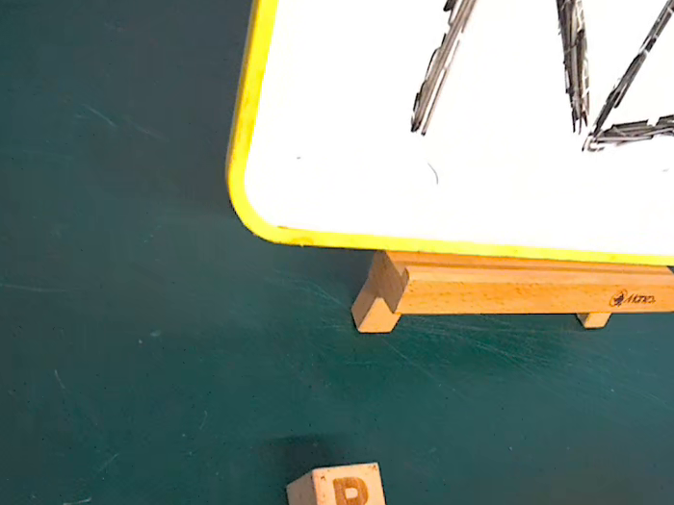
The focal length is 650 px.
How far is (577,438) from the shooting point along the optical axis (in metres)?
0.334

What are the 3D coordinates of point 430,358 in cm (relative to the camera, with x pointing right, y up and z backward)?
(4.7, -5.0, -31.5)

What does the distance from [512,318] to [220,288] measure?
16.0 centimetres

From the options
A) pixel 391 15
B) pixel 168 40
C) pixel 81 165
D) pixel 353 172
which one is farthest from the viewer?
pixel 168 40

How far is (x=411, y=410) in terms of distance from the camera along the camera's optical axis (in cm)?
29.7

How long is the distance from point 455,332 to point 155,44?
183mm

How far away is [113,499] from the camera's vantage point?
0.754 feet

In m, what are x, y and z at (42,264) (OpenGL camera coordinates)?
(-0.108, -0.007, -0.258)

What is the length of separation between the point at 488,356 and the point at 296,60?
0.181m

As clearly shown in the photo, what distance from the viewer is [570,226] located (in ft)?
0.978

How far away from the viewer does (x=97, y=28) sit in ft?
1.027

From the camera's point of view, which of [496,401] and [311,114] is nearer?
[311,114]

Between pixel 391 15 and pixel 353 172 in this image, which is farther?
pixel 353 172

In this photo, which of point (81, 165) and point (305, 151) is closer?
point (305, 151)

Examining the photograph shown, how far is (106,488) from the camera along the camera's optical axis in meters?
0.231

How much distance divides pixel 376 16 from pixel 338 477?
0.482ft

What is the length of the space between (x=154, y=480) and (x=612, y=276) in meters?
0.226

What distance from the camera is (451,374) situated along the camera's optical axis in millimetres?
316

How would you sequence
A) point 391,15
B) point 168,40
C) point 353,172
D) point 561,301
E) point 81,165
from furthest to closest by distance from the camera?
point 168,40
point 561,301
point 81,165
point 353,172
point 391,15

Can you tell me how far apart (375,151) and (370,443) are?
0.389 feet

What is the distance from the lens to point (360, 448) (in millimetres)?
278

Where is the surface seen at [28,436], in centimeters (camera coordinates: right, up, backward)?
(-10.6, -6.1, -22.9)

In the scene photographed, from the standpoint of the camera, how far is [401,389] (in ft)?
0.983
